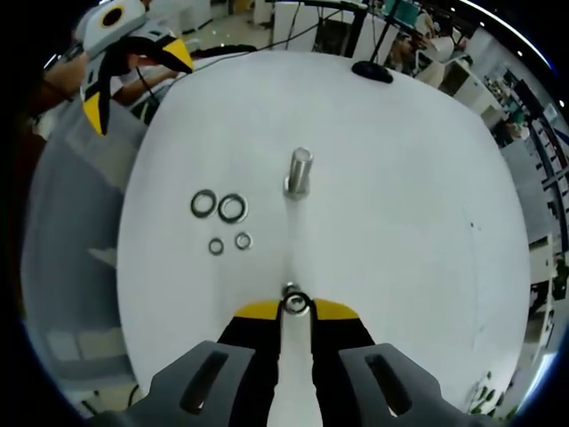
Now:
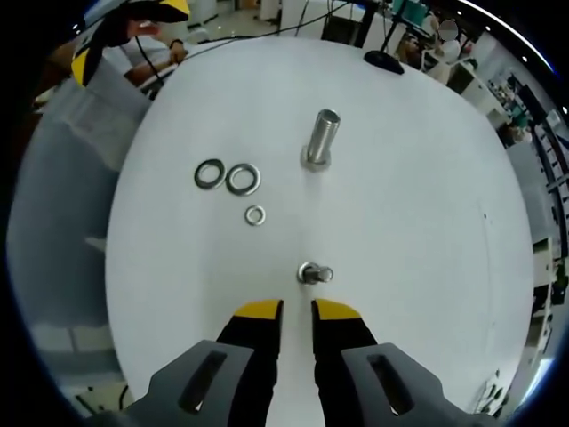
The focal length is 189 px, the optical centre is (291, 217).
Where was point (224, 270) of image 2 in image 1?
[220, 288]
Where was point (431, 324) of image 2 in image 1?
[411, 332]
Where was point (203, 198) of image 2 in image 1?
[198, 226]
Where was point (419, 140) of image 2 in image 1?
[403, 155]
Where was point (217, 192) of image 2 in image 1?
[211, 220]
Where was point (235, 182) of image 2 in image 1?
[226, 212]
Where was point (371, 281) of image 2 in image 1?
[347, 296]
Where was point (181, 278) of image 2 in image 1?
[185, 295]
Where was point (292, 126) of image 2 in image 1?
[277, 154]
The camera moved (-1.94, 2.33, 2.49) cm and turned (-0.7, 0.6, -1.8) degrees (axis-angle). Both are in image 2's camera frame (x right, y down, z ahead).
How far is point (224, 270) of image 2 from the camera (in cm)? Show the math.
In image 1: (220, 288)
Lens distortion: too large to triangulate
Estimated depth: about 15.1 cm
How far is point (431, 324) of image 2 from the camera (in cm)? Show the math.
In image 1: (411, 332)
Lens distortion: too large to triangulate
Estimated depth: about 14.9 cm
